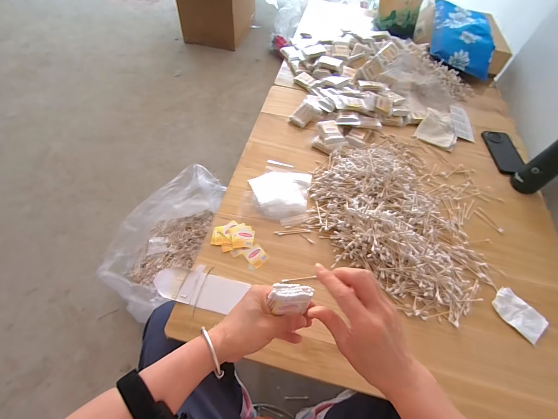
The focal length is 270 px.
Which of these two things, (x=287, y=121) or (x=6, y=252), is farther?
(x=6, y=252)

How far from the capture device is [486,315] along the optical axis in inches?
19.26

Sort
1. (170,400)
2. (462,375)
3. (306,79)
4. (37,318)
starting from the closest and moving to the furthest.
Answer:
(170,400)
(462,375)
(306,79)
(37,318)

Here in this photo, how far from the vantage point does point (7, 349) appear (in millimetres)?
991

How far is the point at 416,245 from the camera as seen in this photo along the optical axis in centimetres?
54.4

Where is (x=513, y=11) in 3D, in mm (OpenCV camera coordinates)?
(1048, -884, 1214)

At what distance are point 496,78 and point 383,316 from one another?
106.0cm

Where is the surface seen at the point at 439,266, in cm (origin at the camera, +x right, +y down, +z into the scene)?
(30.9, 11.0, 52.5)

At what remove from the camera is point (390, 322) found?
0.895 ft

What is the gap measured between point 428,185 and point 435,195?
0.03 m

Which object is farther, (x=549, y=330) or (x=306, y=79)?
(x=306, y=79)

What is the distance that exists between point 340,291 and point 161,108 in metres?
1.77

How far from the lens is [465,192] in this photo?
64.4cm

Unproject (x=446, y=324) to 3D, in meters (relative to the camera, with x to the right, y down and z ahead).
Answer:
(0.299, 0.205, 0.486)

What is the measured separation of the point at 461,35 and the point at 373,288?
101.6 cm

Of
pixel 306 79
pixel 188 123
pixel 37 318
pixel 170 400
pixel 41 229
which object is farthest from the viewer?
pixel 188 123

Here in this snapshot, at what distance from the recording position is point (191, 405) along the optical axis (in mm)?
420

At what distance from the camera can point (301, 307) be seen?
347mm

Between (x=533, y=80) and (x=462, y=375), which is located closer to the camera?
(x=462, y=375)

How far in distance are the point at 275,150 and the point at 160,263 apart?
1.891 feet

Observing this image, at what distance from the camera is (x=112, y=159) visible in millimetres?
1431

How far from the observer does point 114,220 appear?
1.18 meters

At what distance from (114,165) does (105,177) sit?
81 mm
